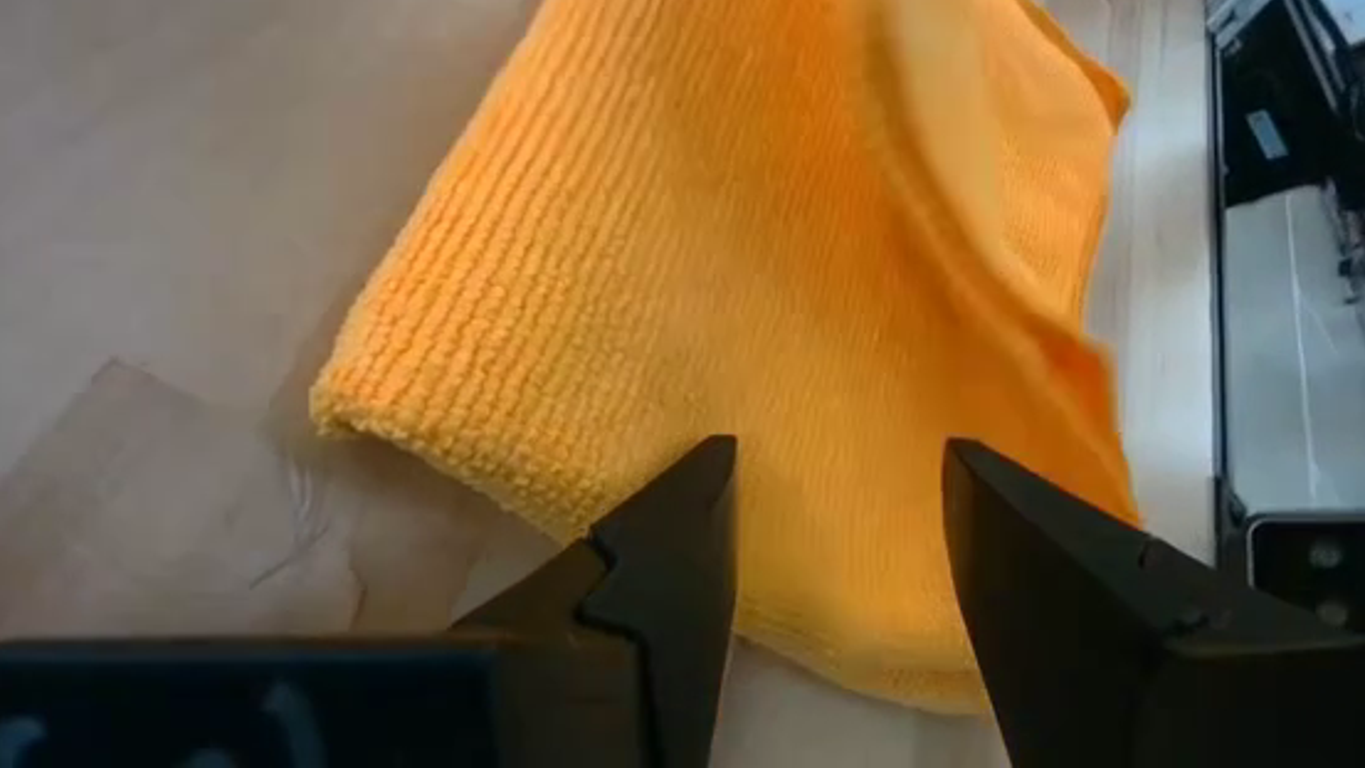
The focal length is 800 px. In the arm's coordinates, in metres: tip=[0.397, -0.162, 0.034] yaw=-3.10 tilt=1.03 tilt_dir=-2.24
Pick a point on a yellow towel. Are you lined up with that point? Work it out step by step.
Yellow towel: pixel (749, 238)
Going straight down, the gripper lands at: (779, 480)
Error right in the image ≈ -0.007 m
Error up in the image ≈ 0.036 m
Image right, in the arm's axes = (cos(yaw), sin(yaw)) = (cos(-3.10), sin(-3.10)) = (-0.999, -0.042)
Image up, in the arm's axes = (-sin(yaw), cos(yaw)) = (0.042, -0.999)
Move = error right * image right + error up * image up = -0.007 * (-0.999, -0.042) + 0.036 * (0.042, -0.999) = (0.009, -0.036) m
Goal = tip + move = (0.397, -0.162) + (0.009, -0.036) = (0.406, -0.198) m
Distance to move = sqrt(0.009^2 + (-0.036)^2) = 0.037 m
Lined up (within 0.02 m)? 0.037 >= 0.02, so no
